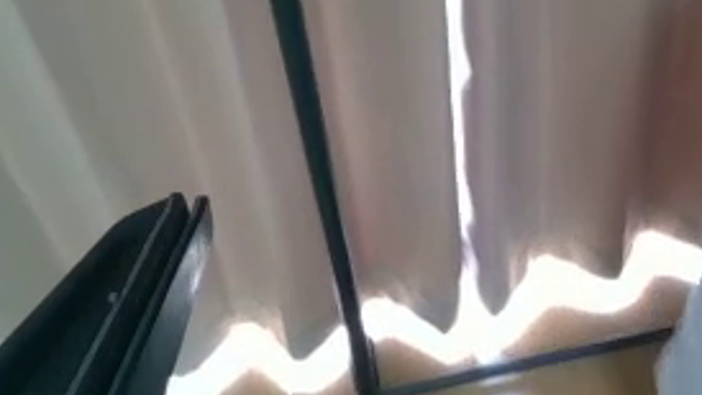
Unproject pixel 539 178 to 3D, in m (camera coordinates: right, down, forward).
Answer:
(0.238, -0.024, 1.028)

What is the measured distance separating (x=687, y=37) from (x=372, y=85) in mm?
351

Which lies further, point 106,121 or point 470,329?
point 470,329

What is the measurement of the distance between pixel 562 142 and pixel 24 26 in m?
0.583

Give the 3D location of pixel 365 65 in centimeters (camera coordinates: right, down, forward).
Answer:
(1.8, -14.0, 90.1)

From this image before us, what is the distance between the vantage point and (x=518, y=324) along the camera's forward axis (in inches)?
47.02

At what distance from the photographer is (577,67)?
902mm

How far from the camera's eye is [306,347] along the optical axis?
3.792ft

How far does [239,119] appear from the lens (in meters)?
0.877

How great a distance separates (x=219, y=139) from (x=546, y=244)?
0.476 metres

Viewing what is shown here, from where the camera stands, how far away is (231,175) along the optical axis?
949mm

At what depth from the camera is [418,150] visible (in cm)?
97.4

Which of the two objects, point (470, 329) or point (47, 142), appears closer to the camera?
point (47, 142)

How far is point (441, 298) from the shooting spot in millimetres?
1145

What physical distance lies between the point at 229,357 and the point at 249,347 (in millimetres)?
35

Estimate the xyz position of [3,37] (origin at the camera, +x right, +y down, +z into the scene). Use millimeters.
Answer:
(-300, -139, 772)

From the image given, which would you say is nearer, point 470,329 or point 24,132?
point 24,132

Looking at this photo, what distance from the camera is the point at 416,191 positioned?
1.026 m

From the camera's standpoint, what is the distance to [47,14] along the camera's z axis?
0.768 meters

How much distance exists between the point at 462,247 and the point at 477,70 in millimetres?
297

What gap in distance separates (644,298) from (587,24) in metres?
0.511
